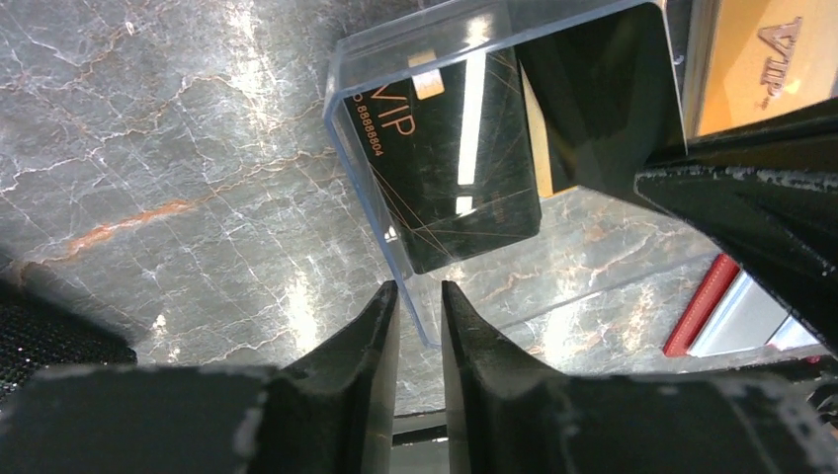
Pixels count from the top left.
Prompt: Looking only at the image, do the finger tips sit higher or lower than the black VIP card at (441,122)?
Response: The finger tips are lower in the image.

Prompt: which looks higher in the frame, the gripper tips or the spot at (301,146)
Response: In the frame, the spot at (301,146) appears higher than the gripper tips.

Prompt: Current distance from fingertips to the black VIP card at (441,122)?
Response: That's about 57 millimeters.

